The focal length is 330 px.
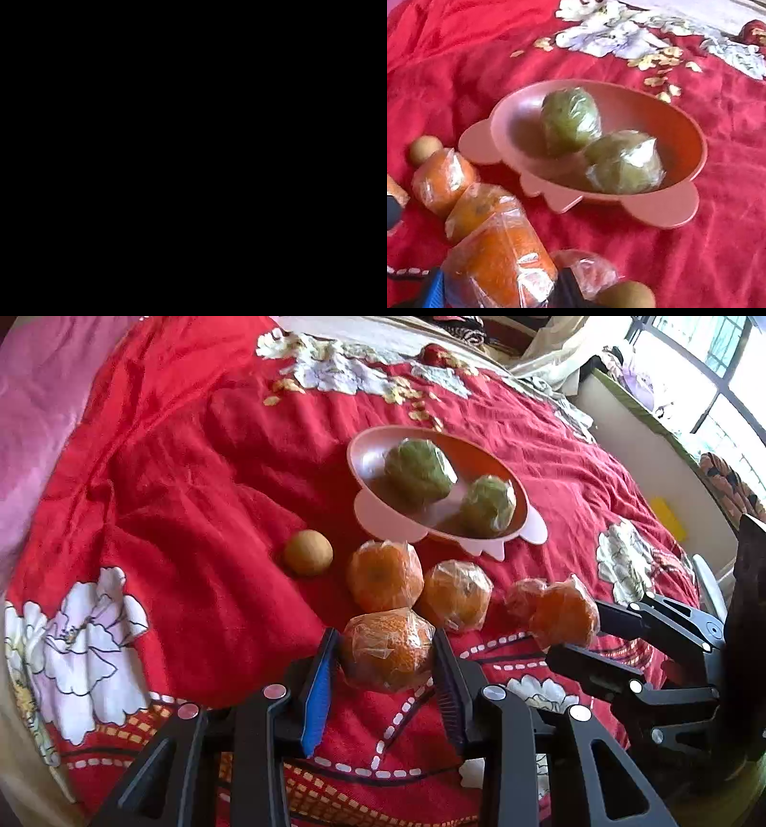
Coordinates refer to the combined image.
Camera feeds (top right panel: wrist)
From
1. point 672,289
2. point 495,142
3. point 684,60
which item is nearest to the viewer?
point 672,289

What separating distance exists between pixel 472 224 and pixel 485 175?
0.051m

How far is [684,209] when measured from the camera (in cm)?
17.2

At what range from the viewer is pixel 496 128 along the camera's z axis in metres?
0.227

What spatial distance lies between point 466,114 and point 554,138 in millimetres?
100

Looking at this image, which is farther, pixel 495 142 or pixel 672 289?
pixel 495 142

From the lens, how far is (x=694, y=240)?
170 millimetres

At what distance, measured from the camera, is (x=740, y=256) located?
0.530 ft

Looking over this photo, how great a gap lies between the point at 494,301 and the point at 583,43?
353mm

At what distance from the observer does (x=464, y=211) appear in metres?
0.167

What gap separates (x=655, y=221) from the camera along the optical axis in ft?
0.542

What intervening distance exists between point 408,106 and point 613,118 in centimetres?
18.7

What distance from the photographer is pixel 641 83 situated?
0.323m

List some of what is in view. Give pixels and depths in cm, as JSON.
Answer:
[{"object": "bowl", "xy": [690, 142], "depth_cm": 22.8}]

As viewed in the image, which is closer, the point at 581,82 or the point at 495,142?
the point at 495,142

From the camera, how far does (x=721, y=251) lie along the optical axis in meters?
0.165

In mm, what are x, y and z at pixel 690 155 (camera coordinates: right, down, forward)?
(80, -1, 220)

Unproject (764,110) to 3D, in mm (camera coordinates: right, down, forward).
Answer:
(190, -47, 286)
